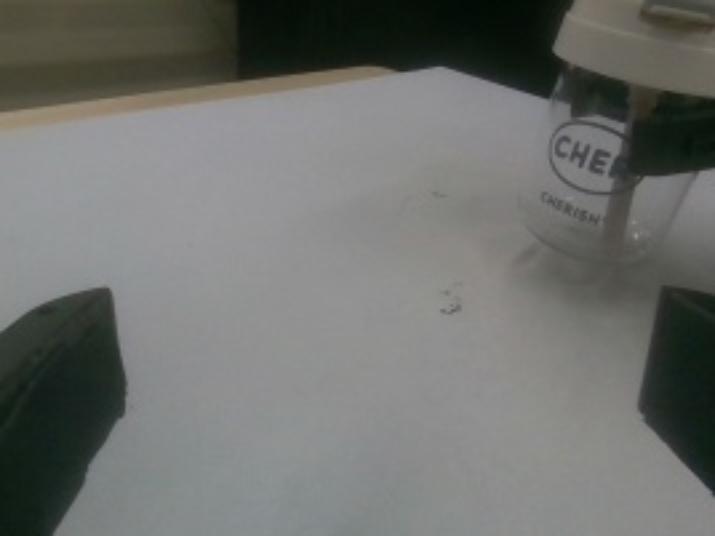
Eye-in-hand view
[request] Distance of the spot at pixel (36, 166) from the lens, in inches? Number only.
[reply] 13.2
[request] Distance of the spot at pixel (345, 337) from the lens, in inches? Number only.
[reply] 9.5
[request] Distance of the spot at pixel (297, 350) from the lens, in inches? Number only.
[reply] 9.0
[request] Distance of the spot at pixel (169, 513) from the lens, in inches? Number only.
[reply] 6.3
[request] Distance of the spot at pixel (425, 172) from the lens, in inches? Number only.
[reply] 16.3
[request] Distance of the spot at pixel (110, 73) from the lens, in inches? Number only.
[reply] 62.8
